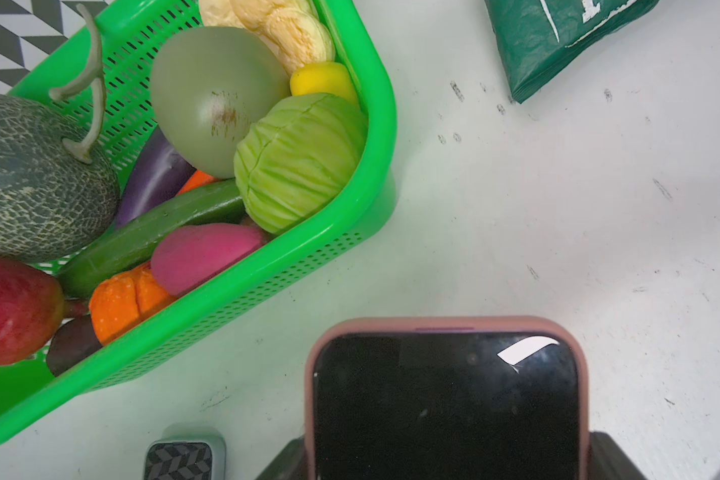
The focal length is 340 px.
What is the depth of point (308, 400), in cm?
8.5
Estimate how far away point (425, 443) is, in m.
0.083
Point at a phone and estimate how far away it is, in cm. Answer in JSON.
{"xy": [447, 434], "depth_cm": 8.2}
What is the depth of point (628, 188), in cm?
22.7
